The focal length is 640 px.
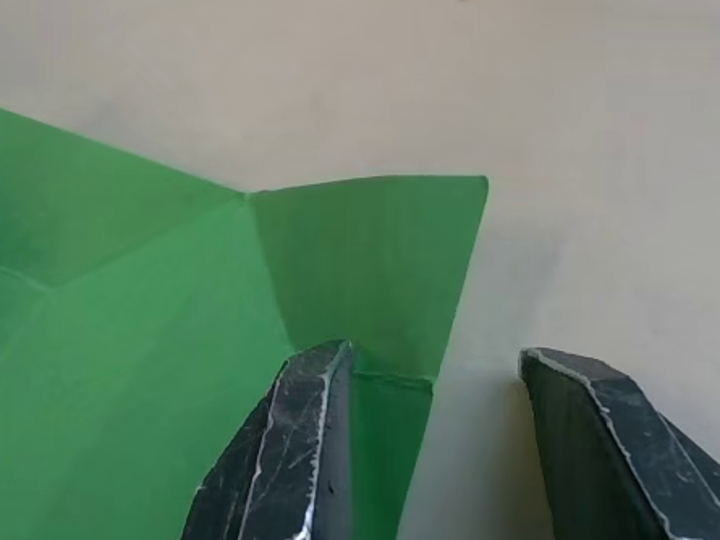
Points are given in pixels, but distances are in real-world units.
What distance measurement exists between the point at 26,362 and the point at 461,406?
88mm

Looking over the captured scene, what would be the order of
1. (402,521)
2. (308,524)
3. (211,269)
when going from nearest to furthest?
(308,524), (402,521), (211,269)

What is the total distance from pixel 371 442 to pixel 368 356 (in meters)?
0.015

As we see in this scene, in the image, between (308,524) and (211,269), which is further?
(211,269)

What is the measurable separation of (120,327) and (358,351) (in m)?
0.051

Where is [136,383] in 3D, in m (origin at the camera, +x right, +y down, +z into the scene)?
(-0.042, 0.021, 0.121)

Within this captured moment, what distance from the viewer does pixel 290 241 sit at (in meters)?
0.126

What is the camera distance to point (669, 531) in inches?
2.26

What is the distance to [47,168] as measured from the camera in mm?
155

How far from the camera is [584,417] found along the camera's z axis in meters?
0.073

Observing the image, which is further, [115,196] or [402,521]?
[115,196]

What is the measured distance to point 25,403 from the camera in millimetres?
125

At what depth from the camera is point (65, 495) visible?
114mm

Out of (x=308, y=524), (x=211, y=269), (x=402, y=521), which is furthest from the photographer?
(x=211, y=269)

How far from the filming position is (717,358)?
0.324ft

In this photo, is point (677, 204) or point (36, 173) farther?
point (36, 173)

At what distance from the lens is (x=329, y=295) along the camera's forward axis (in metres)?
0.116

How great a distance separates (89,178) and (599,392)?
12.6 cm

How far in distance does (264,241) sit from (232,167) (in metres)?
0.029

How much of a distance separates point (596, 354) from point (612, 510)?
4.1 cm

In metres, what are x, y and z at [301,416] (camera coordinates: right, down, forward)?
(-0.007, 0.017, 0.073)

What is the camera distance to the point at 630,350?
10.2 centimetres

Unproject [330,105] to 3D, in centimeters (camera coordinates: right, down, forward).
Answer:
(-0.7, -3.8, 14.9)
